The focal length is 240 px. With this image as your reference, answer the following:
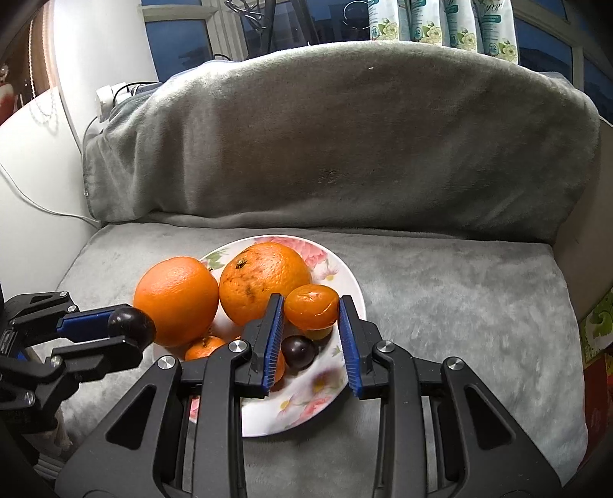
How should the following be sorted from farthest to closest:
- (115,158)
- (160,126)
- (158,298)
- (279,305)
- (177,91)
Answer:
1. (115,158)
2. (160,126)
3. (177,91)
4. (158,298)
5. (279,305)

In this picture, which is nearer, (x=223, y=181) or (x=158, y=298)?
(x=158, y=298)

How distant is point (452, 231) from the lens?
0.736ft

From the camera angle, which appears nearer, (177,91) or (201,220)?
(177,91)

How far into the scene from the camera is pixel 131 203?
1.068 feet

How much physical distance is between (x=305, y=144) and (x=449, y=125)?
13.4cm

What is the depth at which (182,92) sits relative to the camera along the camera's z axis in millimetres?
197

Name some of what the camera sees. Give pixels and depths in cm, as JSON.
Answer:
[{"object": "small mandarin", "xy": [312, 306], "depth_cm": 11.1}, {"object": "floral white plate", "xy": [345, 276], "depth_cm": 18.1}]

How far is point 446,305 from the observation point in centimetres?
17.1

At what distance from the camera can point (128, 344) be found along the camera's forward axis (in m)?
0.08

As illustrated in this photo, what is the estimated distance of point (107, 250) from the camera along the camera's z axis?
0.33m

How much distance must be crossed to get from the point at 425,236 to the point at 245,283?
0.621 ft

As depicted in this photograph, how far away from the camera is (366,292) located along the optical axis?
0.20m

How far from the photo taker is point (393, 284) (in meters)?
0.20

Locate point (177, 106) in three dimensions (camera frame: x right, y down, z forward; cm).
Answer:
(-14.9, -15.5, 20.6)

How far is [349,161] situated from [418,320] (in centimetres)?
15.5

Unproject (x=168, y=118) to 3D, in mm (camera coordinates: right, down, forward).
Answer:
(-168, -148, 217)

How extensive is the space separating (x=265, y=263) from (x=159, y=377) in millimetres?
112
